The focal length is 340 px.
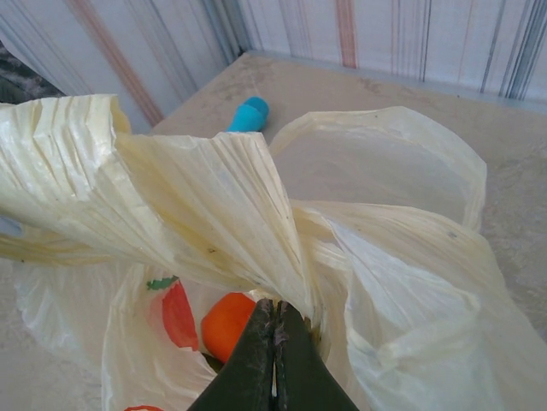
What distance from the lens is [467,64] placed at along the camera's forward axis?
0.47 metres

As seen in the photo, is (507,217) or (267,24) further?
(267,24)

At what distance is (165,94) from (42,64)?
226 millimetres

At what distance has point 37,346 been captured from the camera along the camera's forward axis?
0.41 meters

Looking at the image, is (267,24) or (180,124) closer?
(180,124)

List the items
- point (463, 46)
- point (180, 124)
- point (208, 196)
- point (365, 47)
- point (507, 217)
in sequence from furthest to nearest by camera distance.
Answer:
point (180, 124), point (365, 47), point (463, 46), point (507, 217), point (208, 196)

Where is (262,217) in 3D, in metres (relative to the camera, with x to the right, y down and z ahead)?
(-0.003, 0.005, 0.107)

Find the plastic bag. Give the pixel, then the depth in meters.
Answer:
(197, 197), 0.114 meters

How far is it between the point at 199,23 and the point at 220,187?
713mm

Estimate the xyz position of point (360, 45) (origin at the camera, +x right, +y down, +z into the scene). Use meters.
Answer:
(0.152, -0.269, 0.572)

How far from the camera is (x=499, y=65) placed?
1.465 feet

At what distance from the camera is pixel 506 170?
14.77 inches

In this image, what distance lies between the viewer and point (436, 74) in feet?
1.69

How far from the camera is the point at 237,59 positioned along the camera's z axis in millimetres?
728

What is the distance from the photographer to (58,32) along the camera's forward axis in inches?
21.36

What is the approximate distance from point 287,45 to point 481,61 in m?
0.37

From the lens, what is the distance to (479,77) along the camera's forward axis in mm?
475

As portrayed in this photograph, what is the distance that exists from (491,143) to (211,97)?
0.48 m
